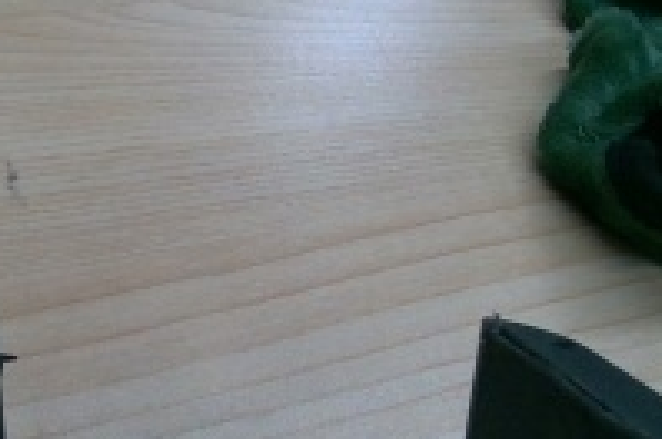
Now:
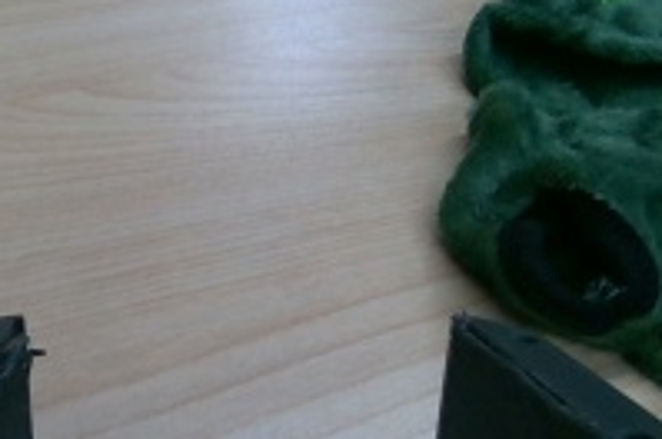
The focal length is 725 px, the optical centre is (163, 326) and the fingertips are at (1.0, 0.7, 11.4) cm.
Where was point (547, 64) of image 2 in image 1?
[652, 3]
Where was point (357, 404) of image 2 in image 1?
[448, 312]
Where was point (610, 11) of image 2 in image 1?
out of view
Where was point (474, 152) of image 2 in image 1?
[579, 76]
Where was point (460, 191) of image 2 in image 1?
[564, 112]
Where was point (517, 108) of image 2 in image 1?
[626, 34]
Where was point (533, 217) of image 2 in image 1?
[644, 136]
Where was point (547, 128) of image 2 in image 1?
[654, 60]
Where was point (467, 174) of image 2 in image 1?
[571, 97]
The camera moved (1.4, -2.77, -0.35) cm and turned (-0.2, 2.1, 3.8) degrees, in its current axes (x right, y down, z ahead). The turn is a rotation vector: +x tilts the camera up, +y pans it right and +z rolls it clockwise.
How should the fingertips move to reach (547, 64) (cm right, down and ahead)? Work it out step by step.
In image 1: (652, 3)
Lens distortion: small
Without the rotation = (652, 3) rotated by (0.2, -2.1, -3.8) degrees = (593, -23)
Parallax in y = -23 - 64 = -87 px
Pixels from centre = -23 - 326 = -349 px
Depth = (focal length * move down - pixels from centre * move ahead) / parallax = (725 * (-2.77) - (-349) * (-0.35)) / (-87) = (-2008.25 - 122.15) / (-87) = -2130.4 / (-87) = 24.5 cm
Right of the camera = (x - centre x) * depth / focal length = (547 - 163) * 24.5 / 725 = 13.0 cm
Down from the camera = (y - centre y) * depth / focal length = (64 - 326) * 24.5 / 725 = -8.9 cm
From the fingertips = (right, down, depth) - fingertips = (13.0, -8.9, 24.5) - (1.0, 0.7, 11.4) = (12.0, -9.6, 13.1) cm
Between the fingers? no
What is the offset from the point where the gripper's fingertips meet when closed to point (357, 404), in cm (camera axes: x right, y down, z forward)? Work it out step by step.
In image 1: (448, 312)
Lens distortion: small
Without the rotation = (448, 312) rotated by (0.2, -2.1, -3.8) degrees = (416, 292)
Parallax in y = 292 - 404 = -112 px
Pixels from centre = 292 - 326 = -34 px
Depth = (focal length * move down - pixels from centre * move ahead) / parallax = (725 * (-2.77) - (-34) * (-0.35)) / (-112) = (-2008.25 - 11.9) / (-112) = -2020.15 / (-112) = 18.0 cm
Right of the camera = (x - centre x) * depth / focal length = (357 - 163) * 18.0 / 725 = 4.8 cm
Down from the camera = (y - centre y) * depth / focal length = (404 - 326) * 18.0 / 725 = 1.9 cm
From the fingertips = (right, down, depth) - fingertips = (4.8, 1.9, 18.0) - (1.0, 0.7, 11.4) = (3.8, 1.2, 6.6) cm
Between the fingers? no
